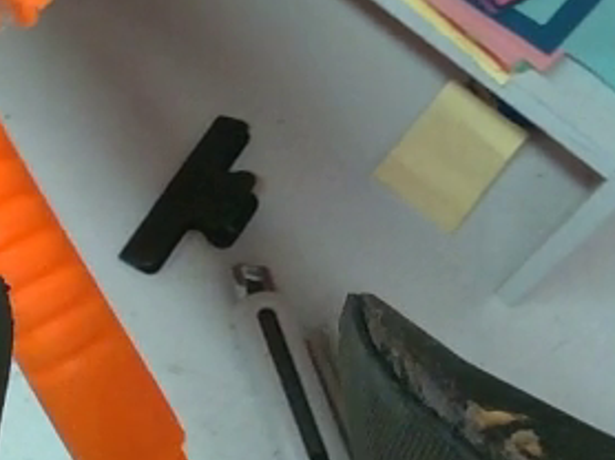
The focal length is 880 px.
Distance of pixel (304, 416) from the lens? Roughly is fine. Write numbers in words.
thirty-nine centimetres
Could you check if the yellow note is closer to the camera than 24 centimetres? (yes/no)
no
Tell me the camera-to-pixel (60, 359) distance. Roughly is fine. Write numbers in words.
eighteen centimetres
